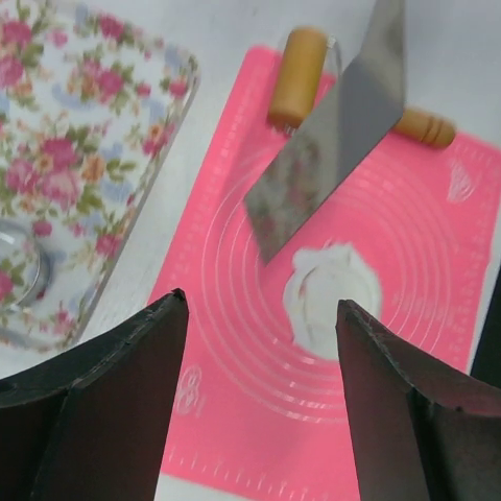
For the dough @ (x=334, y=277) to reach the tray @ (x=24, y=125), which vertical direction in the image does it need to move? up
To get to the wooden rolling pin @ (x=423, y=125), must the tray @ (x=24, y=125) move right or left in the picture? right
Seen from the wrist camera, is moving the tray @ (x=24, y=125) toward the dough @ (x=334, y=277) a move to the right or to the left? right
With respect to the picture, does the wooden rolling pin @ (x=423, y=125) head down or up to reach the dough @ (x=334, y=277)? down
